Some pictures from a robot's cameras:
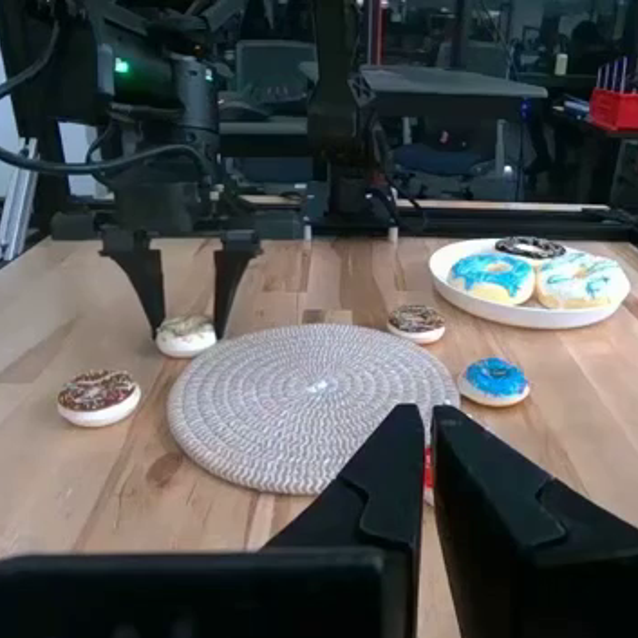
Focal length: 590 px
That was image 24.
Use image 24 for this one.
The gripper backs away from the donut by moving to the right.
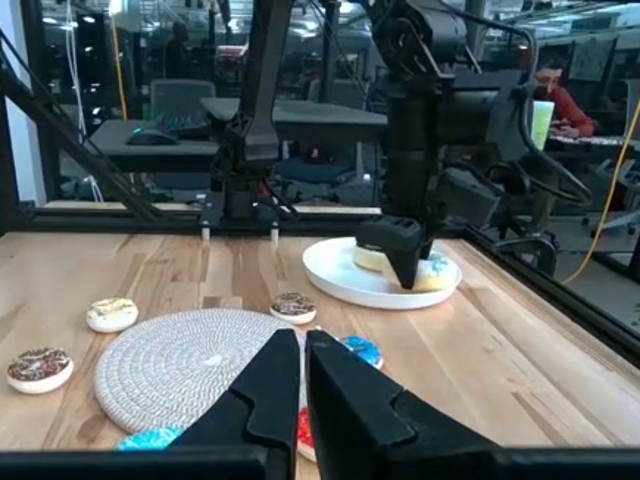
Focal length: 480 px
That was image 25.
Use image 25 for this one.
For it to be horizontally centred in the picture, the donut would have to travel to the right.
